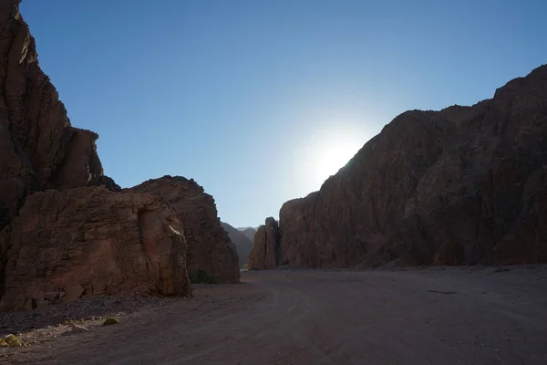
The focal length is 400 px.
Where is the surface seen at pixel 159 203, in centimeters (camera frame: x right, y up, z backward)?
(-487, -91, -1720)

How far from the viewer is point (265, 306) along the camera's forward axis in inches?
469

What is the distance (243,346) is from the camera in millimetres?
6469

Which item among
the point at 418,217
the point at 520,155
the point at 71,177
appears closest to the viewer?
the point at 71,177

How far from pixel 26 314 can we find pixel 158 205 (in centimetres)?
664

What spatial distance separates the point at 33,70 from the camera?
26.6 metres

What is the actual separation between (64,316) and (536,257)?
28.3 m

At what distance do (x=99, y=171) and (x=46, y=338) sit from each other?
26.0 m

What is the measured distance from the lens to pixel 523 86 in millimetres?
40375

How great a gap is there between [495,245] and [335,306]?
2519cm

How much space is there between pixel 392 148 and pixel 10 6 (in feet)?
148

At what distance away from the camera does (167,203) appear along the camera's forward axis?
59.9ft

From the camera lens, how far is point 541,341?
598cm

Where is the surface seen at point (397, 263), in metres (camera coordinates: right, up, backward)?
(12.58, -8.21, -41.16)

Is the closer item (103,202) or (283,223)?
(103,202)

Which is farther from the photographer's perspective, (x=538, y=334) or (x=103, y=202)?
(x=103, y=202)

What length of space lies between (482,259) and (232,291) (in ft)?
76.5

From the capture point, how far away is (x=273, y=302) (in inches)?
509

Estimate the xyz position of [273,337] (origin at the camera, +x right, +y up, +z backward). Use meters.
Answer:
(-0.01, -2.72, -7.12)

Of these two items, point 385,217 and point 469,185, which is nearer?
point 469,185

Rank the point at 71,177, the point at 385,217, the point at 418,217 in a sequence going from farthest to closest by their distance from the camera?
the point at 385,217, the point at 418,217, the point at 71,177

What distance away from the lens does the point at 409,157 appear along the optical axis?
51562 millimetres

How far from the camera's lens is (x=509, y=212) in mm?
33438
